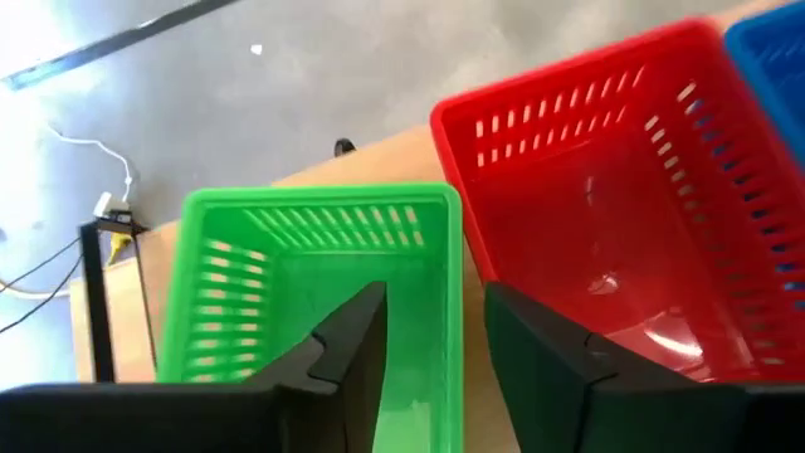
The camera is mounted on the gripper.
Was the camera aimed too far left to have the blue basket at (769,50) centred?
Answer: yes
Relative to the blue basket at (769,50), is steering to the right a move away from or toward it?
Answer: toward
